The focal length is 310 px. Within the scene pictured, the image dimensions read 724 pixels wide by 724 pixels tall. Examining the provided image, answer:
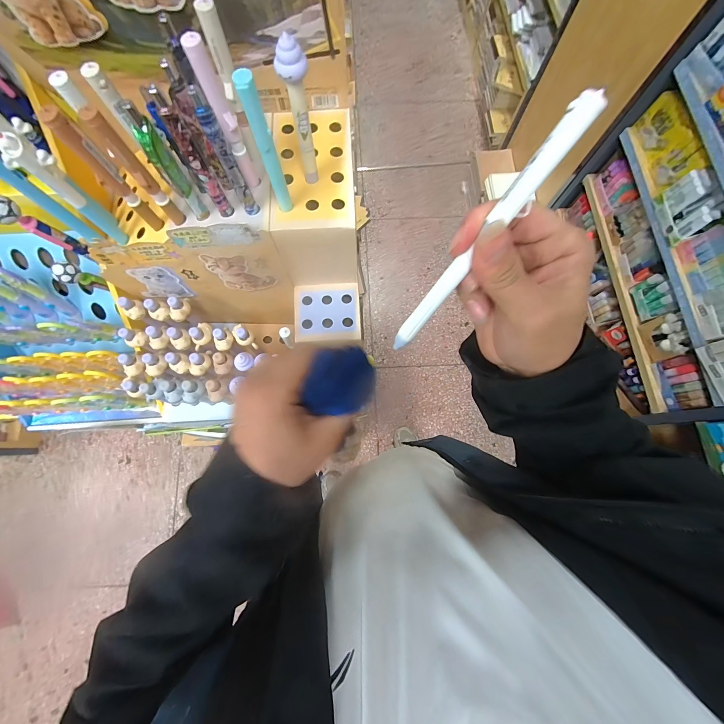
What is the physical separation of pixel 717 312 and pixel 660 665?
3.106 feet

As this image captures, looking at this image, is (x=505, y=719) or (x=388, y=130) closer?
(x=505, y=719)

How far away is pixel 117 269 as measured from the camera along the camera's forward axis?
29.0cm

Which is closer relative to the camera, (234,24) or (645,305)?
(234,24)

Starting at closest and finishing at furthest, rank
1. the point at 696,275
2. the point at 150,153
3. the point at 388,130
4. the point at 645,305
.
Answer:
1. the point at 150,153
2. the point at 696,275
3. the point at 645,305
4. the point at 388,130

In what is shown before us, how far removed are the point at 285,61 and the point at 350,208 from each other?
3.87 inches

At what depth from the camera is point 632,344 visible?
97.9cm

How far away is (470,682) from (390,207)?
1815mm

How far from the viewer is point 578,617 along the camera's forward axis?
0.606ft

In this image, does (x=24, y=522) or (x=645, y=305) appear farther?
(x=24, y=522)

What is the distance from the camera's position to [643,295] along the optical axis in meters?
0.931

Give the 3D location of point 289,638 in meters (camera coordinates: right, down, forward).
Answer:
(-0.054, 0.203, 0.226)

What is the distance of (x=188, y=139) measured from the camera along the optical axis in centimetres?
19.4

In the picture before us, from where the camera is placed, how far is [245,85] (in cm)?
16.3

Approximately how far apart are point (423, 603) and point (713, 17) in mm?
1300

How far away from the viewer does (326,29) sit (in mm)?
224

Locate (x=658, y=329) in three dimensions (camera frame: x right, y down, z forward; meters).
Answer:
(0.859, -0.095, 0.895)

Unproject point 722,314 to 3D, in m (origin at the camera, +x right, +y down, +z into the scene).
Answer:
(0.851, -0.112, 0.729)

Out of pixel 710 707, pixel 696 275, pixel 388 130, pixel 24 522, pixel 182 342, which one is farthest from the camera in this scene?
pixel 388 130

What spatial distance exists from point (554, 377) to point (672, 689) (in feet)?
0.526

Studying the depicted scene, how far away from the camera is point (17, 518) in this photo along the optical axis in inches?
54.89

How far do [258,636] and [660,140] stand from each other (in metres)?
1.368

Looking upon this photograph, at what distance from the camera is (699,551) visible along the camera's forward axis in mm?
184
